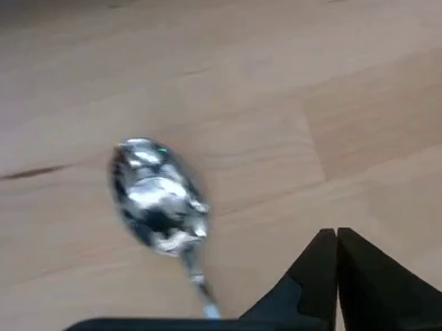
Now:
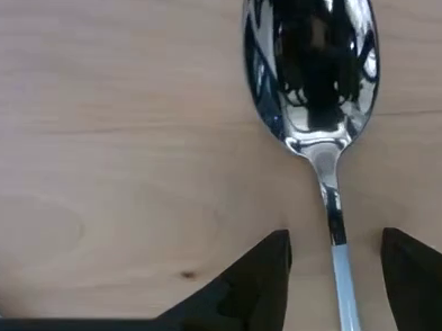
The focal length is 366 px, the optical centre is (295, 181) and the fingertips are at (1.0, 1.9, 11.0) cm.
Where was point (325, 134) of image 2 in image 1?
[182, 239]
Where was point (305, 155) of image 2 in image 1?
[174, 254]
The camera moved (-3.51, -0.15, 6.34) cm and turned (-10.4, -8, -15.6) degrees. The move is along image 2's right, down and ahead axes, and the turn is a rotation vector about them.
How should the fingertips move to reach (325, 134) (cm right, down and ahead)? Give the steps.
Same point in image 1: (182, 239)
Lens distortion: small
Corrected for the turn = (182, 239) rotated by (10.4, 8, 15.6) degrees = (234, 148)
Parallax in x = 234 - 325 = -91 px
Pixels from centre = 234 - 295 = -61 px
Depth = (focal length * move right - pixels from centre * move ahead) / parallax = (366 * (-3.51) - (-61) * 6.34) / (-91) = (-1284.66 - (-386.74)) / (-91) = -897.92 / (-91) = 9.9 cm
Right of the camera = (x - centre x) * depth / focal length = (325 - 295) * 9.9 / 366 = 0.8 cm
Down from the camera = (y - centre y) * depth / focal length = (134 - 181) * 9.9 / 366 = -1.3 cm
From the fingertips = (right, down, depth) - fingertips = (0.8, -1.3, 9.9) - (1.0, 1.9, 11.0) = (-0.2, -3.2, -1.1) cm
Between the fingers? no
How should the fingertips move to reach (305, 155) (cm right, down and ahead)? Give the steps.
Same point in image 1: (174, 254)
Lens distortion: small
Corrected for the turn = (174, 254) rotated by (10.4, 8, 15.6) degrees = (224, 159)
Parallax in x = 224 - 305 = -81 px
Pixels from centre = 224 - 295 = -71 px
Depth = (focal length * move right - pixels from centre * move ahead) / parallax = (366 * (-3.51) - (-71) * 6.34) / (-81) = (-1284.66 - (-450.14)) / (-81) = -834.52 / (-81) = 10.3 cm
Right of the camera = (x - centre x) * depth / focal length = (305 - 295) * 10.3 / 366 = 0.3 cm
Down from the camera = (y - centre y) * depth / focal length = (155 - 181) * 10.3 / 366 = -0.7 cm
From the fingertips = (right, down, depth) - fingertips = (0.3, -0.7, 10.3) - (1.0, 1.9, 11.0) = (-0.7, -2.6, -0.7) cm
Between the fingers? no
